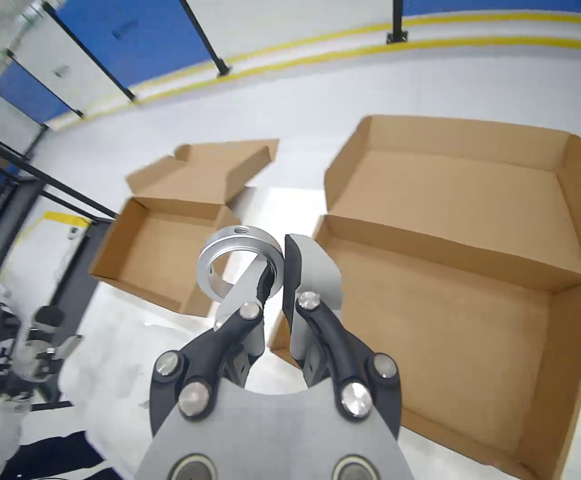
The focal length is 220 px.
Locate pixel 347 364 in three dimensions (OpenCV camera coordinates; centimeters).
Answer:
(1.9, 3.7, 6.4)

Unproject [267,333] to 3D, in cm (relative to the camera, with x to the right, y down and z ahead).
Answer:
(-2.6, 15.7, 36.0)

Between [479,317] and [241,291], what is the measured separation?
0.333 m

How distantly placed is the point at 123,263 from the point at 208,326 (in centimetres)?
32.2

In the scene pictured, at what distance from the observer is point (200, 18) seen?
143.6 centimetres

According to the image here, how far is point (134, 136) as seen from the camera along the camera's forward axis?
213.0 centimetres

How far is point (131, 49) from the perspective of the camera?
1.875 metres

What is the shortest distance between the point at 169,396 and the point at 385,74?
1783mm

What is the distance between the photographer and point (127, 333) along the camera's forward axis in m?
0.460

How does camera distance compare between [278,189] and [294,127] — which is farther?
[294,127]

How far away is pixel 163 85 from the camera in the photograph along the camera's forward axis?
7.379 ft

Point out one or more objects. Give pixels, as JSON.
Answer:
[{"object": "silver metal ring", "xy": [228, 248]}]

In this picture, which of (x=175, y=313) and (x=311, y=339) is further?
(x=175, y=313)

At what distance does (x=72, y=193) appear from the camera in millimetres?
701

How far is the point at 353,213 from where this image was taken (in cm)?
32.3

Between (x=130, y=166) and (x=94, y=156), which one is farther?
(x=94, y=156)

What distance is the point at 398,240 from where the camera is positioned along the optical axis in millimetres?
310

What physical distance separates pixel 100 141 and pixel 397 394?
3367 millimetres
